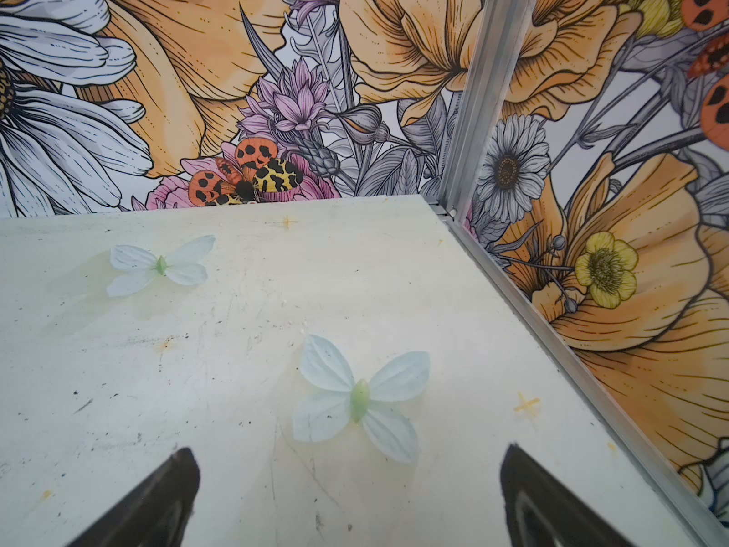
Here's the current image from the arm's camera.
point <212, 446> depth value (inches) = 7
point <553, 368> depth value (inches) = 10
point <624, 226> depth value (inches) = 11
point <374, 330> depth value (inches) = 10
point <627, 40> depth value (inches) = 10
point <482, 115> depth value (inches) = 16
